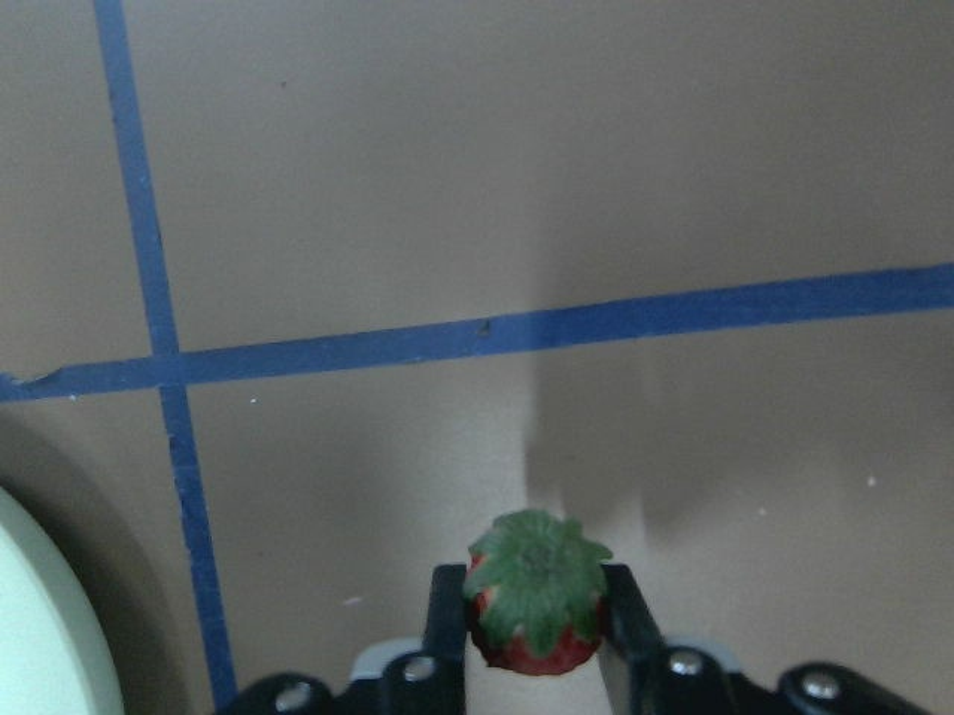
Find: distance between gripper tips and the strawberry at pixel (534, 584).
2.7 cm

